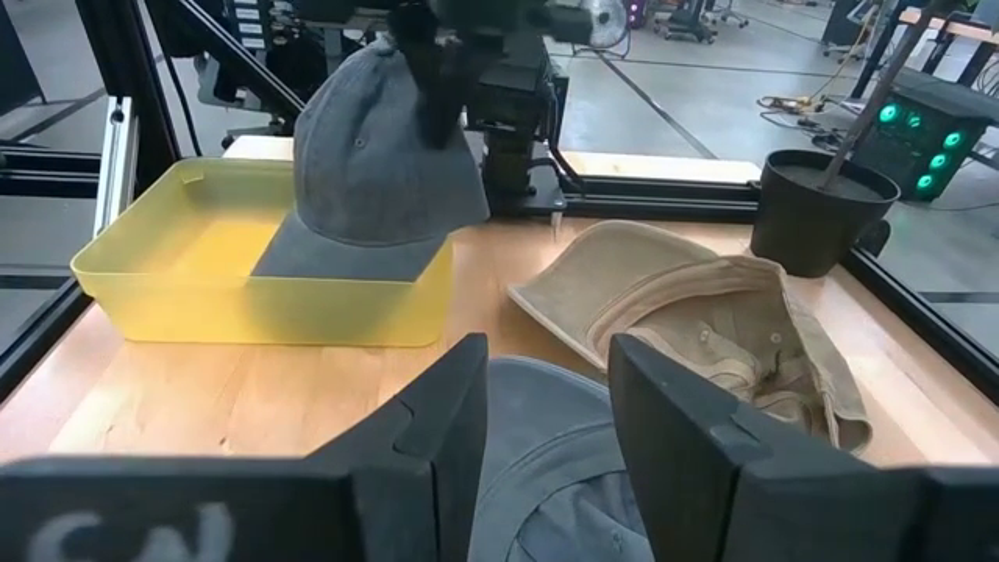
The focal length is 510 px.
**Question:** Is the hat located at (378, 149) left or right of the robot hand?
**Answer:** Pretty sure it's left.

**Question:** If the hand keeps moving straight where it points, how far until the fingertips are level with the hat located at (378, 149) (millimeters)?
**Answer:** 252 millimeters more.

